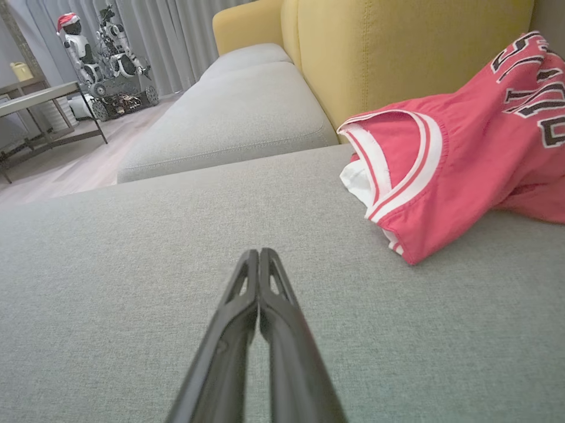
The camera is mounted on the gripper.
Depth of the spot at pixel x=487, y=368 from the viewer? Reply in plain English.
0.176 meters or so.
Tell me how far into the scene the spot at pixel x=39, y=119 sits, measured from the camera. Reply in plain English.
Maybe 2.519 meters.
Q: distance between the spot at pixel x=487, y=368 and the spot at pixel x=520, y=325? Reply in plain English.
The distance is about 0.042 meters.
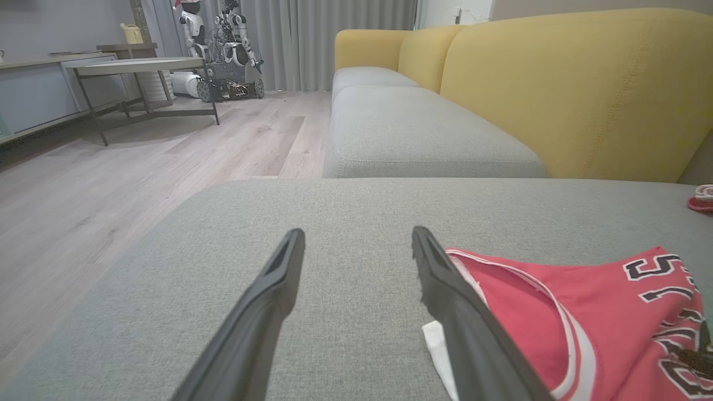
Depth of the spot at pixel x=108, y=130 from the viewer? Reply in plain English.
1.925 meters or so.
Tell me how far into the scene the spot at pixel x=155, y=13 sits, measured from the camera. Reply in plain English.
Maybe 2.909 meters.
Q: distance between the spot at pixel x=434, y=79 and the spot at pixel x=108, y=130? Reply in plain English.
The distance is about 2.323 meters.
